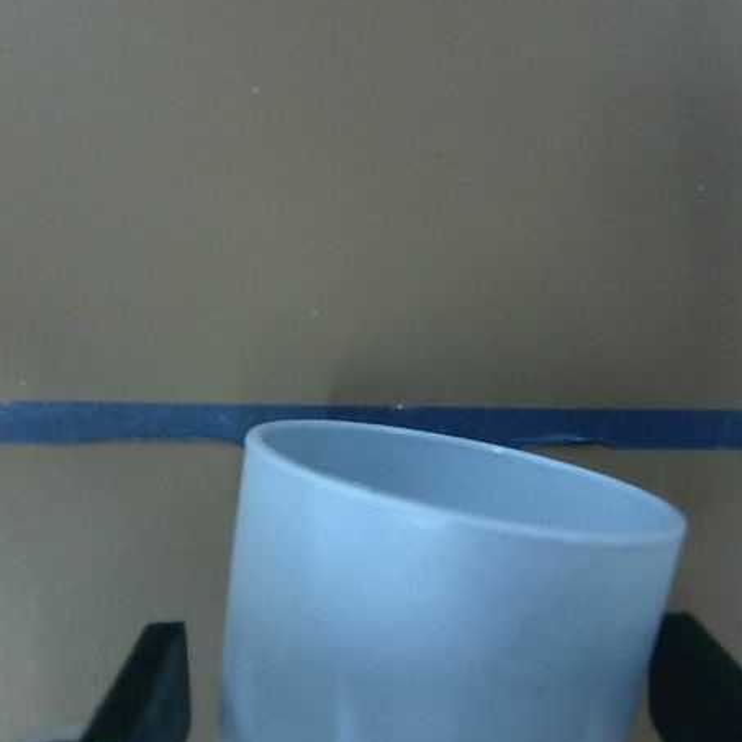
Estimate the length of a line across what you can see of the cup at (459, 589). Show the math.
Real size ≈ 8.0 cm
Edge pixels: (229, 585), (668, 593)
Apparent size = sqrt((668 - 229)^2 + (593 - 585)^2) = 439 px
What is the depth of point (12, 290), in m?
0.17
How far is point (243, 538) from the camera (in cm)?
13.6
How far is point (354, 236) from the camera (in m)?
0.18
